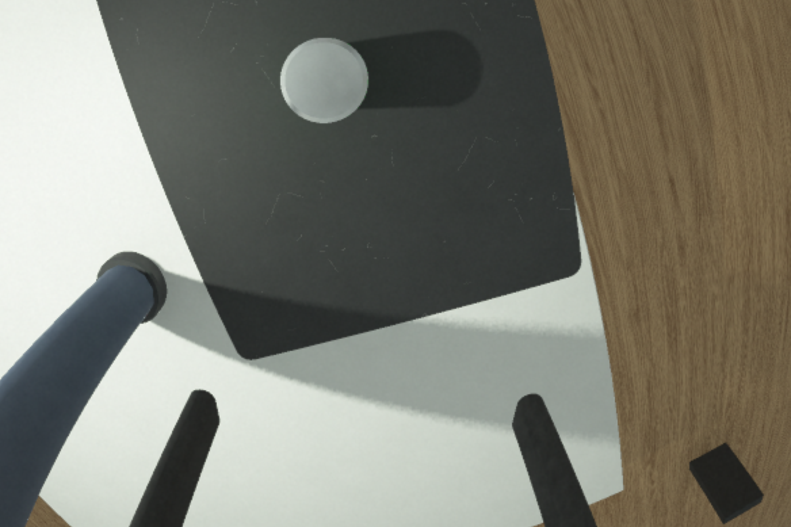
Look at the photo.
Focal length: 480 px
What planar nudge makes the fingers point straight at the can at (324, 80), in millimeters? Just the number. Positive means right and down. (-33, -59)
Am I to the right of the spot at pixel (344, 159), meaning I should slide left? Yes.
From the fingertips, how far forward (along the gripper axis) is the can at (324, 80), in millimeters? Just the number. 287
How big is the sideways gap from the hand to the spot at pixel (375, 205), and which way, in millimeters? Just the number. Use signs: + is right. 7
